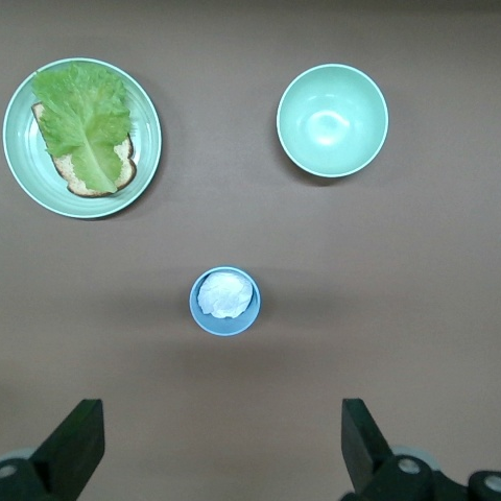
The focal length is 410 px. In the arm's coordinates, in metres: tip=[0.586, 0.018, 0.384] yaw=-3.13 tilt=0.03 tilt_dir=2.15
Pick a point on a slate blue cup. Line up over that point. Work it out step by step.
Slate blue cup: pixel (223, 301)
Spot straight below the gripper: (237, 274)
Error right in the image ≈ -0.017 m
Error up in the image ≈ -0.034 m
Image right, in the arm's axes = (cos(yaw), sin(yaw)) = (cos(-3.13), sin(-3.13)) = (-1.000, -0.012)
Image up, in the arm's axes = (-sin(yaw), cos(yaw)) = (0.012, -1.000)
Move = error right * image right + error up * image up = -0.017 * (-1.000, -0.012) + (-0.034) * (0.012, -1.000) = (0.017, 0.034) m
Goal = tip + move = (0.586, 0.018) + (0.017, 0.034) = (0.603, 0.052) m
Distance to move = sqrt(0.017^2 + 0.034^2) = 0.038 m
Lined up already (within 0.02 m)? 0.038 >= 0.02, so no
